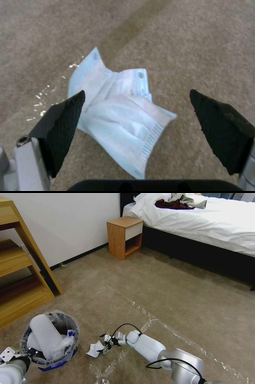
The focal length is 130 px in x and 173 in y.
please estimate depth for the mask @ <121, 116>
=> It's about 13.7 cm away.
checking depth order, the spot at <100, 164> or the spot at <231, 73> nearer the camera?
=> It looks like the spot at <100, 164> is nearer.
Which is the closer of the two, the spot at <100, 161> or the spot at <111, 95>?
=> The nearer one is the spot at <100, 161>.
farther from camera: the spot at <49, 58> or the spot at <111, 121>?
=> The spot at <49, 58> lies farther out.
